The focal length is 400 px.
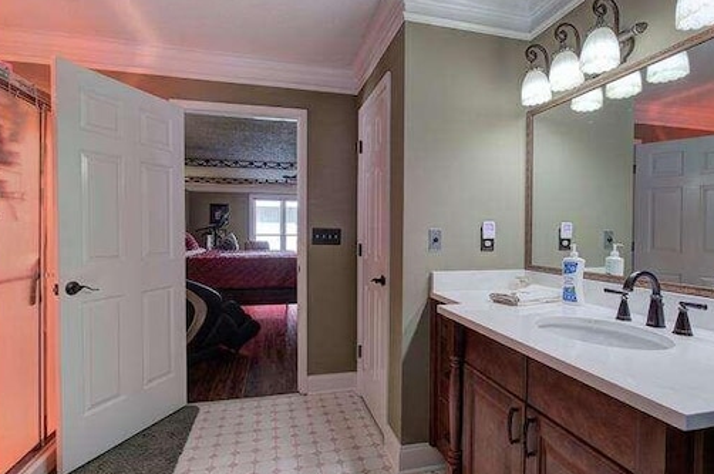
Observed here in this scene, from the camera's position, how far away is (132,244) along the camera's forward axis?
2.24 meters

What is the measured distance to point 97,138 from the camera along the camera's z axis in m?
2.05

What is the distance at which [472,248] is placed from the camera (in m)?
1.99

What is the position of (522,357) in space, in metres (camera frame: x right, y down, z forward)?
(0.48, 0.35, 1.12)

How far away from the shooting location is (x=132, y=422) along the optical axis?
2239mm

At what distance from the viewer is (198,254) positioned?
507 centimetres

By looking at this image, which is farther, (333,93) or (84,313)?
(333,93)

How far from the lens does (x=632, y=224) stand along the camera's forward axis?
1535mm

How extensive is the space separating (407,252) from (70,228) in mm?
1602

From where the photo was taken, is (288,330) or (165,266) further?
(288,330)

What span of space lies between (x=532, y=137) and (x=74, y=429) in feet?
8.72

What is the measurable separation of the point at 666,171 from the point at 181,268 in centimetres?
260

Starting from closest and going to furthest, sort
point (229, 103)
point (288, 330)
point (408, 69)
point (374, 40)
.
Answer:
point (408, 69) → point (374, 40) → point (229, 103) → point (288, 330)

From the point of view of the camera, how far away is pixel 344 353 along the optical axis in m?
2.94

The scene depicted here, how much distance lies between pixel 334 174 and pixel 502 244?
137cm

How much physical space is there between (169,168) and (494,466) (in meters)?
2.33

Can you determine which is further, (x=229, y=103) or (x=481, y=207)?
(x=229, y=103)

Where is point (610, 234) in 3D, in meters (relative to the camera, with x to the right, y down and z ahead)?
(1.07, -0.01, 1.63)

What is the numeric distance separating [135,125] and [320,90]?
4.06ft

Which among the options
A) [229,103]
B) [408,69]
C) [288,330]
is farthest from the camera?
[288,330]

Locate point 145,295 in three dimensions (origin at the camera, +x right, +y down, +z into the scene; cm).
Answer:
(-122, 34, 234)

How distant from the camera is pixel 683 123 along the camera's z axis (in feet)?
4.47

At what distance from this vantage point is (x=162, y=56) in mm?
2579
